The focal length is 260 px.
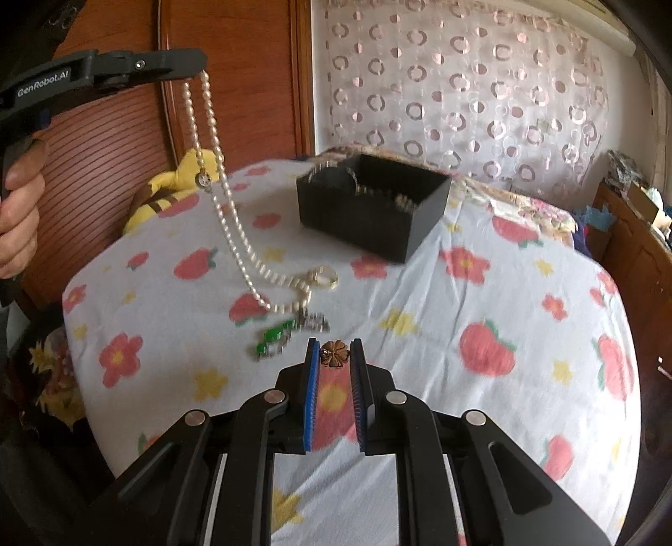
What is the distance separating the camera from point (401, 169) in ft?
0.961

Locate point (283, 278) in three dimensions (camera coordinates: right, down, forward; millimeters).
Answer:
(-44, -4, 222)

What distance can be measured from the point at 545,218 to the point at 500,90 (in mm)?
1111

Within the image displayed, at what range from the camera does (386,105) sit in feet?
5.459

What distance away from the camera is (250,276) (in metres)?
0.224

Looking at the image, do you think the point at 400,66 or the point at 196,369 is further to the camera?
the point at 400,66

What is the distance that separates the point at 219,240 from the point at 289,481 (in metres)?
0.250

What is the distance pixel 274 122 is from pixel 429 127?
1.249 metres

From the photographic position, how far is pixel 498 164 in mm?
1512

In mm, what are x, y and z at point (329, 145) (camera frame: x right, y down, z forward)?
(-49, -1253, 2131)

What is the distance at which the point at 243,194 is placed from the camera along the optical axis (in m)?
0.360

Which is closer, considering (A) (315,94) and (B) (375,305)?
(B) (375,305)

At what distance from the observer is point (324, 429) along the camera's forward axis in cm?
13.0

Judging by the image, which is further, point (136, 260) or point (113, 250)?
point (113, 250)

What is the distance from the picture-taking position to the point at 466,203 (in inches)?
13.12

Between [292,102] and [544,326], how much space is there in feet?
4.465

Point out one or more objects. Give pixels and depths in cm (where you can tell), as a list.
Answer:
- green pendant [286,336]: 17.7 cm
- necklace [203,180]
- box [369,209]: 21.5 cm
- sheet [504,294]: 20.1 cm
- ring [325,277]

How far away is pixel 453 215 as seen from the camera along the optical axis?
30.2 centimetres
